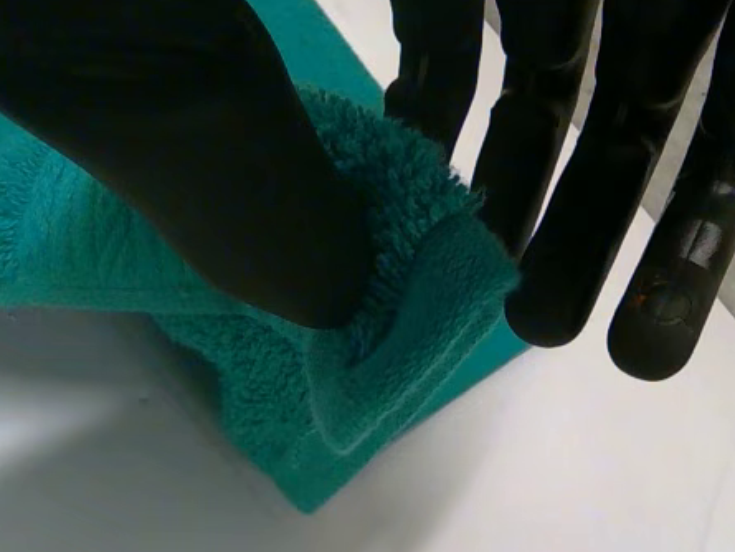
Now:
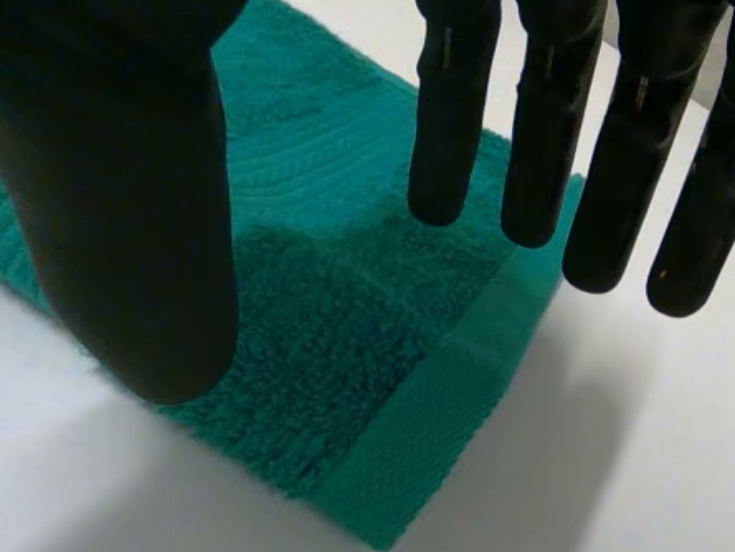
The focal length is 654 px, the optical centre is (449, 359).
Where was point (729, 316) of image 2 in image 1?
[608, 498]
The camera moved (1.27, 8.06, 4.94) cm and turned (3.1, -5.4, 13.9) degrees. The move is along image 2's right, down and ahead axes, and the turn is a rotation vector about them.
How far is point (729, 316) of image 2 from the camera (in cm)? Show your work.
In image 1: (608, 498)
Lens distortion: small
With the camera's turn undone = (608, 498) rotated by (-3.1, 5.4, -13.9) degrees = (711, 488)
Shift in y = 488 - 316 = 172 px
Pixels from centre = 488 - 359 = 129 px
Depth = (focal length * move down - pixels from centre * move ahead) / shift = (654 * 8.06 - 129 * 4.94) / 172 = (5271.24 - 637.26) / 172 = 4633.98 / 172 = 26.9 cm
